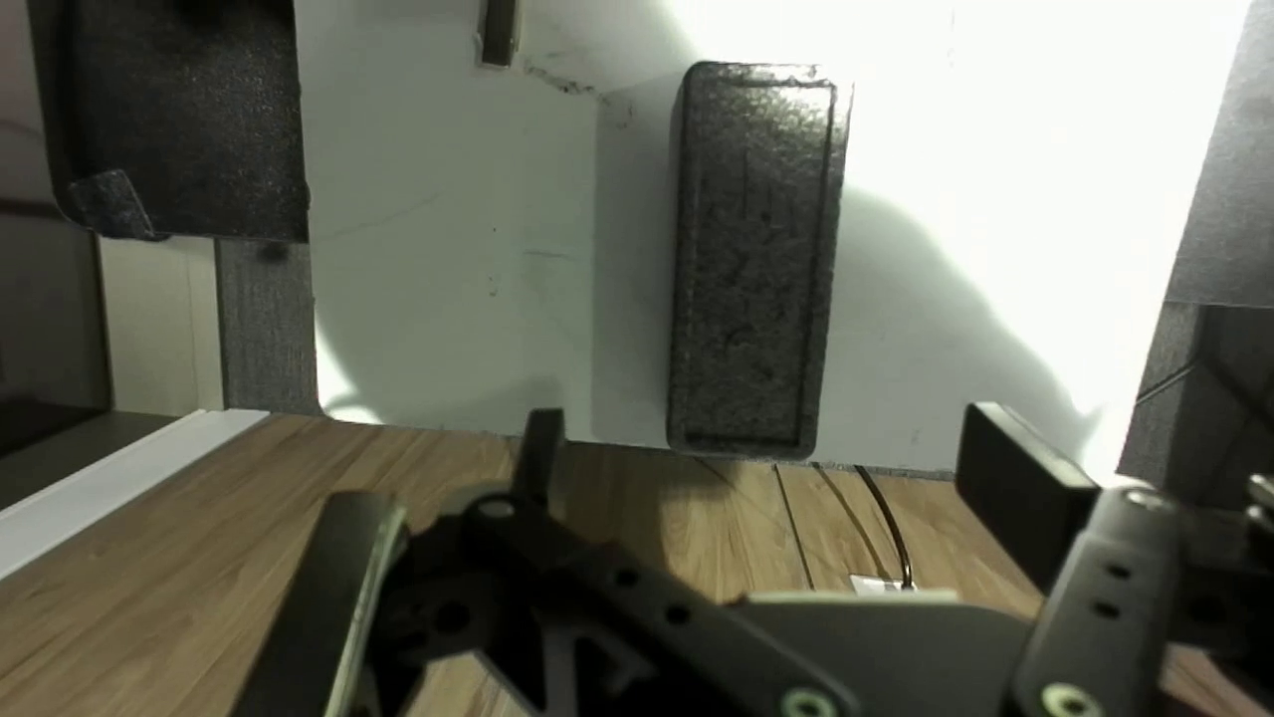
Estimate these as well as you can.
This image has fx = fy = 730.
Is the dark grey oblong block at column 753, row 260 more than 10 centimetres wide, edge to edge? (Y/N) N
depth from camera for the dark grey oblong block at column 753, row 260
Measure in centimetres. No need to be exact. Maybe 24 centimetres.
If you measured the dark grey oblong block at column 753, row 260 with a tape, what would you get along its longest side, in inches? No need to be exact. 5 inches, roughly.
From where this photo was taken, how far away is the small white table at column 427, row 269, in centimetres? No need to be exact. Estimated at 26 centimetres.
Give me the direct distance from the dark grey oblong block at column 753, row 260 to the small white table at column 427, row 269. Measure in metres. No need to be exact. 0.12 metres or so.
